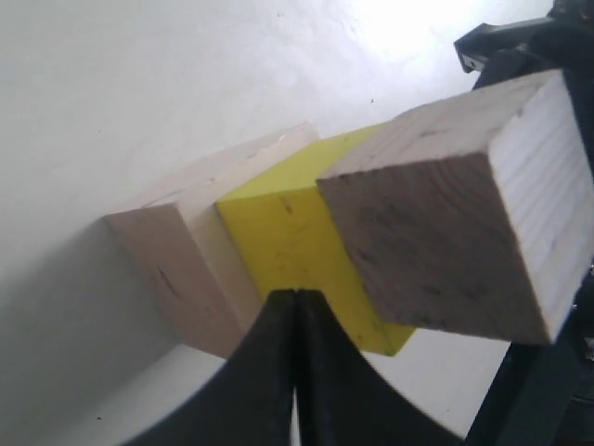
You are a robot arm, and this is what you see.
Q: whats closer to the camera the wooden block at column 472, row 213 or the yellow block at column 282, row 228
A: The wooden block.
